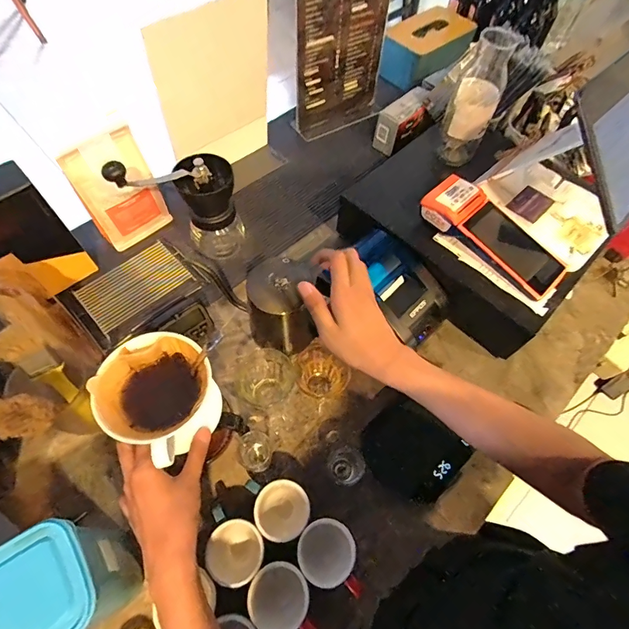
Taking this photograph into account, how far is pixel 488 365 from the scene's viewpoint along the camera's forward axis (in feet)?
1.962

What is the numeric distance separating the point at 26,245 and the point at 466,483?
0.688 meters

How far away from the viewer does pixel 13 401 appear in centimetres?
37.8

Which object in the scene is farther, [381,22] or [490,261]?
[381,22]

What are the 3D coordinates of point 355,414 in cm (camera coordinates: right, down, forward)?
(5.9, 14.5, 55.8)

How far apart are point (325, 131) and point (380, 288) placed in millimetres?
447

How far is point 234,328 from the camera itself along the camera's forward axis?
2.016 feet

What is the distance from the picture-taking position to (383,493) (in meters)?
0.518

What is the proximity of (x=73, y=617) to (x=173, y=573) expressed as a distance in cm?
7.9

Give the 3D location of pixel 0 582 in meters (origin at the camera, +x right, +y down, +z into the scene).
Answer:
(-0.264, 0.226, 0.325)

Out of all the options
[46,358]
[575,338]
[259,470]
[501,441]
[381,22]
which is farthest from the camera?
[381,22]

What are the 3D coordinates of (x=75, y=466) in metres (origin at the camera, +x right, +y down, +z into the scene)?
(-0.311, 0.198, 0.503)

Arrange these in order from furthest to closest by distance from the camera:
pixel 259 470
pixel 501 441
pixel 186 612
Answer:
pixel 259 470
pixel 501 441
pixel 186 612

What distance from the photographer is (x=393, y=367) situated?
40.7 cm

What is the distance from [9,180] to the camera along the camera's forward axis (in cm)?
50.4

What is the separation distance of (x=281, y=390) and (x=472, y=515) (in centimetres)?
30.3

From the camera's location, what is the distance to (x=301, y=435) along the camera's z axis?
0.543m

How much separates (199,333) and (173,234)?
9.47 inches

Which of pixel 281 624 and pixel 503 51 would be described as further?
pixel 503 51

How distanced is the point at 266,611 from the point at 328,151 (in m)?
0.825

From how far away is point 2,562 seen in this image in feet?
1.085

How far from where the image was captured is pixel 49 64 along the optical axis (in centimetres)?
217.1

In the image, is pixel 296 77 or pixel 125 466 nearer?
pixel 125 466
